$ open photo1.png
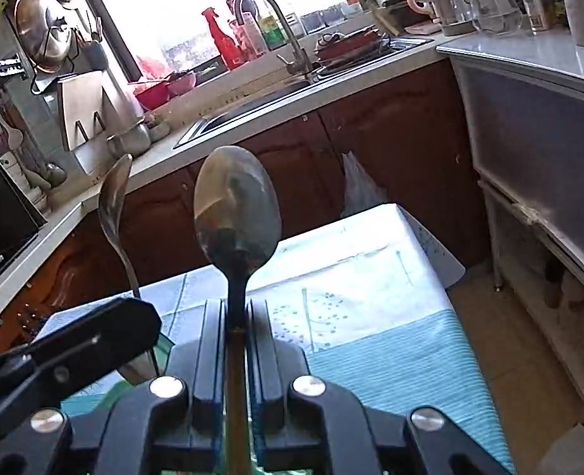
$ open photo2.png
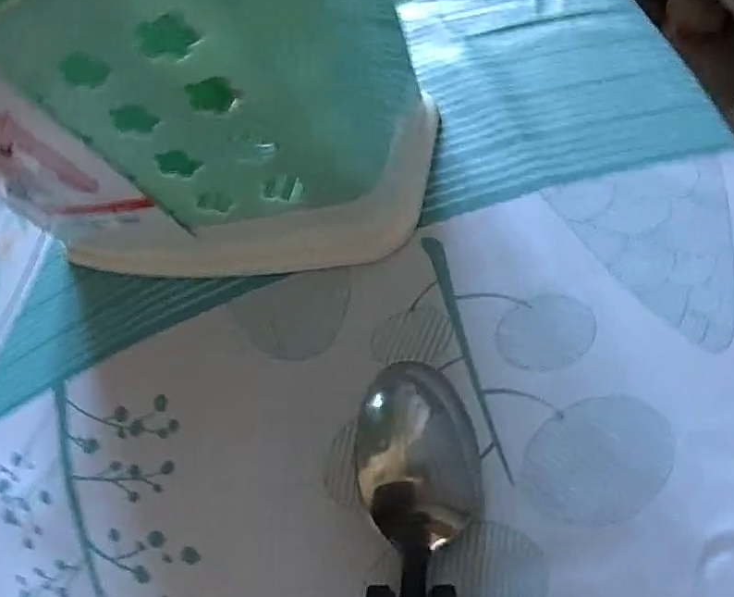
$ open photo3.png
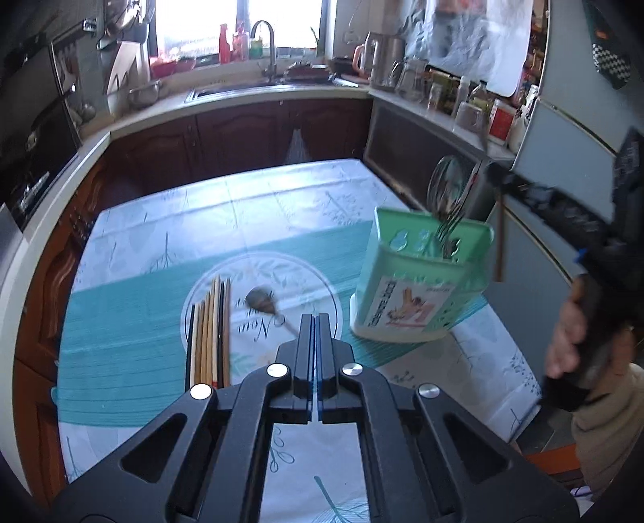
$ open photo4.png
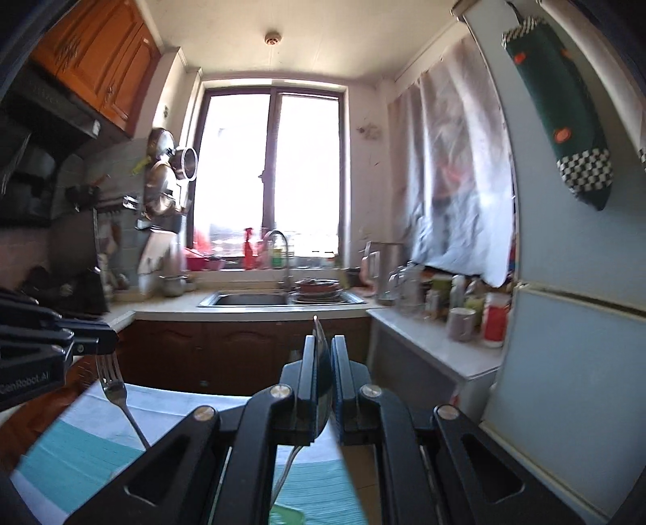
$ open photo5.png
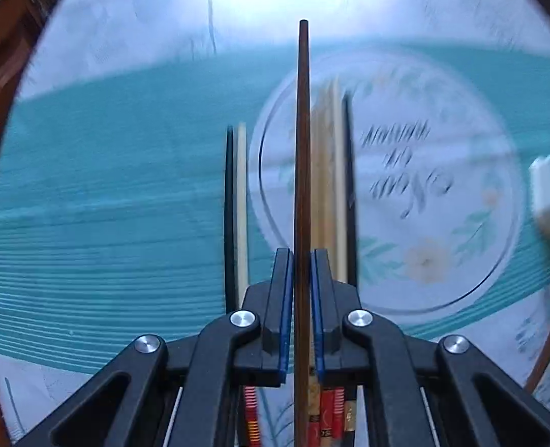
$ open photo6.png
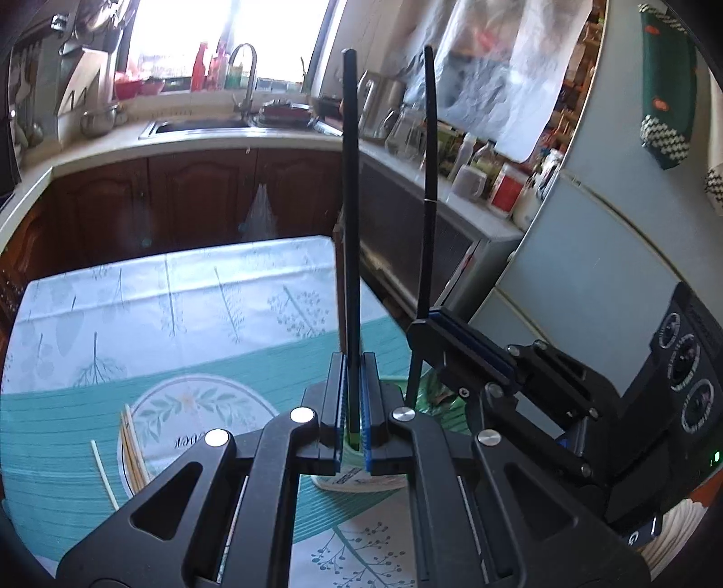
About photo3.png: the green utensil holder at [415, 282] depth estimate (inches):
7.4
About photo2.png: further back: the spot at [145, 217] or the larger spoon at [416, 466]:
spot at [145, 217]
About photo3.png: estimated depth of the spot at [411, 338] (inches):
10.0
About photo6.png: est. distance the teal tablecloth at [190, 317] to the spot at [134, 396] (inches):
5.4
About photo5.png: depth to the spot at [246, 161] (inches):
7.3
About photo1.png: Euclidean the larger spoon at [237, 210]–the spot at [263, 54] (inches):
54.0
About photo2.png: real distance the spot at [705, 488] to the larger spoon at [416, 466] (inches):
2.6
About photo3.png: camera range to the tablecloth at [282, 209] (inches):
16.3
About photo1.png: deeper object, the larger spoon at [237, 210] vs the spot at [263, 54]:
spot at [263, 54]
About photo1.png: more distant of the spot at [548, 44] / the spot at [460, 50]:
spot at [460, 50]
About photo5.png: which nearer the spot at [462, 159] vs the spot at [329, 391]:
spot at [329, 391]
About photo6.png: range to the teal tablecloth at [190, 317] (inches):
12.8
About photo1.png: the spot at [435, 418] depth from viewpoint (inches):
3.0
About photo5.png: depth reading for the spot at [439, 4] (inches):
8.8
